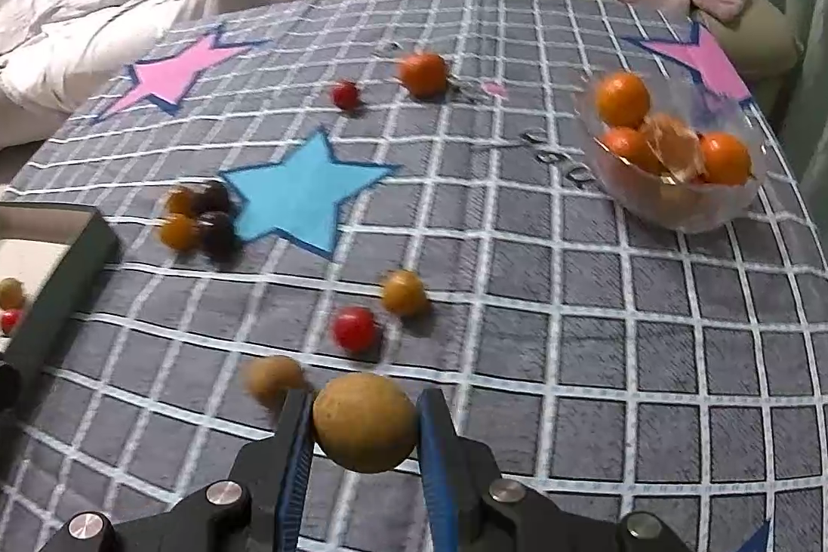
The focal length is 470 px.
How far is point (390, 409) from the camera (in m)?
0.108
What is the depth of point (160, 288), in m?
0.271
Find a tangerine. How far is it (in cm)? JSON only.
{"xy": [623, 98], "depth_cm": 23.0}
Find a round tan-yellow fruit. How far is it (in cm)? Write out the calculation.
Location: (367, 432)
Endpoints: (359, 372), (370, 473)
Span in pixels = √((370 − 359)² + (473 − 372)²) = 102 px
Physical span ≈ 2.5 cm
Distance from the camera = focal length × physical span / span in pixels = 470 × 2.5 / 102 = 11.5 cm
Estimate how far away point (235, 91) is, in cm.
41.1
